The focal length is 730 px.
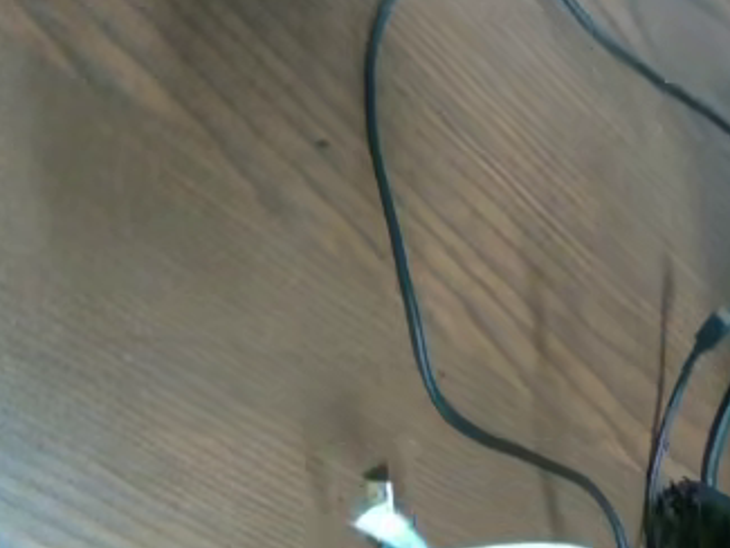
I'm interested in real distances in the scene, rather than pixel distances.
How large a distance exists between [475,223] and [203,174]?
144 millimetres

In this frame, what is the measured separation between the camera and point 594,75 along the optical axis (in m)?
0.418

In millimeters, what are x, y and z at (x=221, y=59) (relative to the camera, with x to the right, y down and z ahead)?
(-61, -90, 301)

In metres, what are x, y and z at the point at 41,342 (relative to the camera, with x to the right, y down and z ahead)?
(-0.120, 0.025, 0.263)

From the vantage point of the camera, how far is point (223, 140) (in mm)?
301

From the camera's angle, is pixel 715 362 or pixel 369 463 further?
pixel 715 362

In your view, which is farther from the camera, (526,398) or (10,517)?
(526,398)

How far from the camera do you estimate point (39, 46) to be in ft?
0.861

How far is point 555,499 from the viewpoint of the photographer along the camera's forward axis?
400 millimetres

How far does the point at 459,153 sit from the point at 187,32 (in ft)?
0.477

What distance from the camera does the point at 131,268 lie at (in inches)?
11.05

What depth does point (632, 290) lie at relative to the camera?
1.424 ft

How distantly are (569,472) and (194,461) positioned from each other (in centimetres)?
21.5

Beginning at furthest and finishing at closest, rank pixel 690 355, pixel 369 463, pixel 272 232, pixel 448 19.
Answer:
pixel 690 355 > pixel 448 19 > pixel 369 463 > pixel 272 232

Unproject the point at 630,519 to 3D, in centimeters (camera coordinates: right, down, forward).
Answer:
(15.2, 14.2, 43.2)

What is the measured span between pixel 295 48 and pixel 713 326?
321 millimetres

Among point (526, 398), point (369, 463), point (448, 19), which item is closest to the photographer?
point (369, 463)

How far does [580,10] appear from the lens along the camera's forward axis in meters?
0.412

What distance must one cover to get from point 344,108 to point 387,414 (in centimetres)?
14.3

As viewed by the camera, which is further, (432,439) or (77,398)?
(432,439)

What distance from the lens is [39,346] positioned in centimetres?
26.3

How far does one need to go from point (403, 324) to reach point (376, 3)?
15.1cm

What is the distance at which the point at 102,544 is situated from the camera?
10.80 inches
